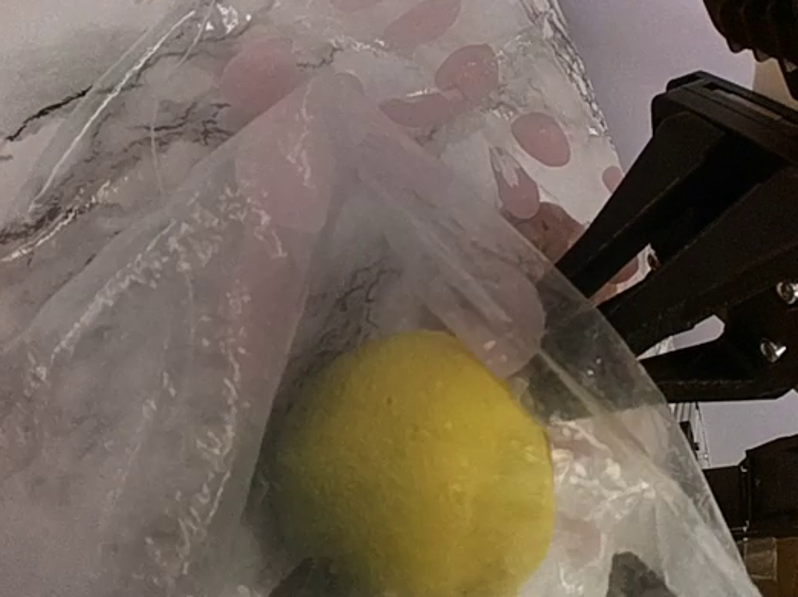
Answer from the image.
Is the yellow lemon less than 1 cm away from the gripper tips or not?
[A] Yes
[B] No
B
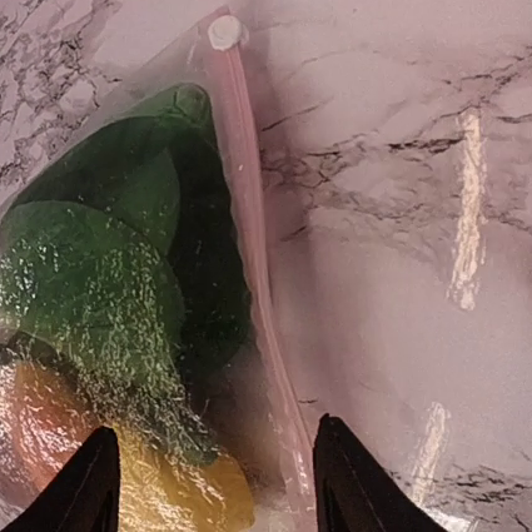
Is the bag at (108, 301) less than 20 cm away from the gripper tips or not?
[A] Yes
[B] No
A
